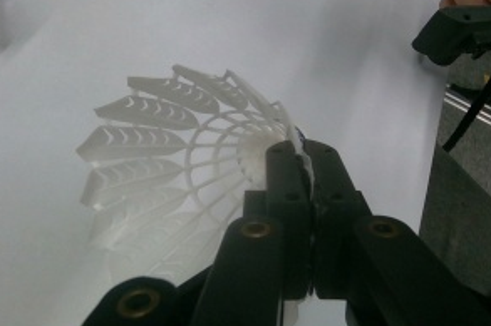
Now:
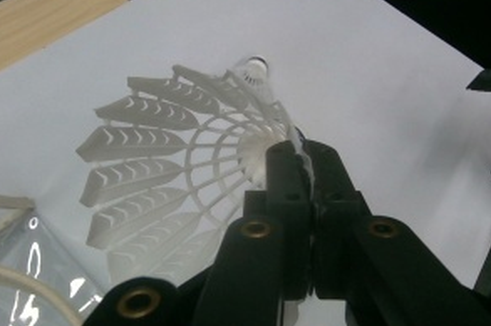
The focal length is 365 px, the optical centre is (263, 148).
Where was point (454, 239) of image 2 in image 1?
[376, 179]
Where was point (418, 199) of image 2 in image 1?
[310, 128]
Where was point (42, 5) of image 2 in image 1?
out of view
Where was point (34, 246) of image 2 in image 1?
out of view
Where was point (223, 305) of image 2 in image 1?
on the gripper
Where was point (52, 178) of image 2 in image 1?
out of view
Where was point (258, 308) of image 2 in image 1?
on the gripper
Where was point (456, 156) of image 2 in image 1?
[359, 51]
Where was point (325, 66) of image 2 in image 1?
out of view
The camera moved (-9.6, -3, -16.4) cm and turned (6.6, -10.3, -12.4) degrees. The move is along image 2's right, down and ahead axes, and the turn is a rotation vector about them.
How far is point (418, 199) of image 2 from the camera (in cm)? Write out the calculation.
Match in image 1: (310, 128)
Lens distortion: small
Corrected for the turn = (310, 128) rotated by (-6.6, 10.3, 12.4) degrees = (378, 188)
Parallax in x = 378 − 418 = -40 px
Pixels from centre = 378 − 263 = 115 px
Depth = (focal length × move right − pixels from centre × move ahead) / parallax = (365 × (-9.6) − 115 × (-16.4)) / (-40) = (-3504 − (-1886)) / (-40) = -1618 / (-40) = 40.5 cm
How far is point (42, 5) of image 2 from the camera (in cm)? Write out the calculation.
Match in image 1: out of view, so can't triangulate
Depth by eye ≈ 43.1 cm
